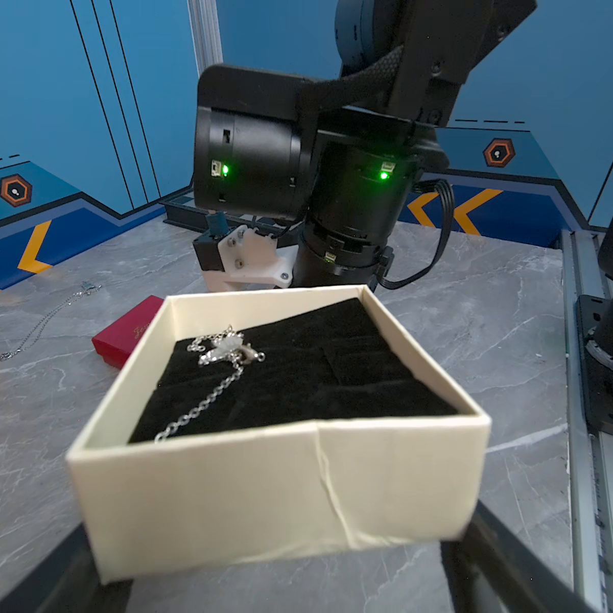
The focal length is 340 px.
[INFO] the red box near 116,339 depth value: 14 inches.
[INFO] Wrist image vertical direction from the gripper axis for the cream cardboard jewellery box near 303,488: Up.
